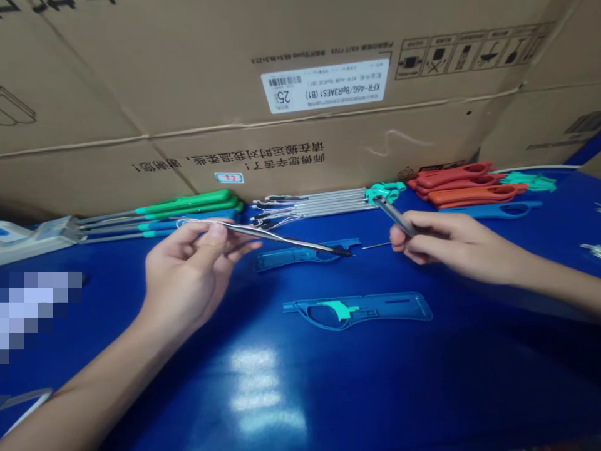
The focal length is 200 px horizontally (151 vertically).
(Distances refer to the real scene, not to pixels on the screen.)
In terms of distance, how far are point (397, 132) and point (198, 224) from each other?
319mm

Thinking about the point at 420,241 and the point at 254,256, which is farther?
the point at 254,256

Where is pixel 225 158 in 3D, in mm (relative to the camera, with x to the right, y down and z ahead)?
(-113, -135, 315)

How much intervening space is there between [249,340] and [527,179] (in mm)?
559

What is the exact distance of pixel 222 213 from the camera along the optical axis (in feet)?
1.108

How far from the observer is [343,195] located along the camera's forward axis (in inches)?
14.65

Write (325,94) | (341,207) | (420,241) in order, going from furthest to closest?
1. (341,207)
2. (325,94)
3. (420,241)

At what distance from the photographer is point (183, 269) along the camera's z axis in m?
0.160

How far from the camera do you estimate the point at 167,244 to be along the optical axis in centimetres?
18.4

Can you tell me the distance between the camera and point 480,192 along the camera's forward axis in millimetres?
294

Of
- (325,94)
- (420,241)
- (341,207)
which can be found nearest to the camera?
(420,241)

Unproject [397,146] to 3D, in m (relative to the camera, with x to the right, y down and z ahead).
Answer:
(0.157, -0.169, 0.314)

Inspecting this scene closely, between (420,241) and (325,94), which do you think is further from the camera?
(325,94)

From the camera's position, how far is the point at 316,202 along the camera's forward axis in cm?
36.6

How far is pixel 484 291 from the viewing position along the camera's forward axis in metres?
0.216

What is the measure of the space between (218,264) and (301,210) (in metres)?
0.187

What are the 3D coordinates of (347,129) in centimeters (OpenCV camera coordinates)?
(6.8, -18.2, 28.4)

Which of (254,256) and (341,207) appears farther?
(341,207)

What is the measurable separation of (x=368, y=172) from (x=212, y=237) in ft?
0.991

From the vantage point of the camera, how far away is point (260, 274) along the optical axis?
0.878ft

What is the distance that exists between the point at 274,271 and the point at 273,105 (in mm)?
276

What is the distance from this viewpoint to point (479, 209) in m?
0.293

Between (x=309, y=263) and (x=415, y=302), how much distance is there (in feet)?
0.438
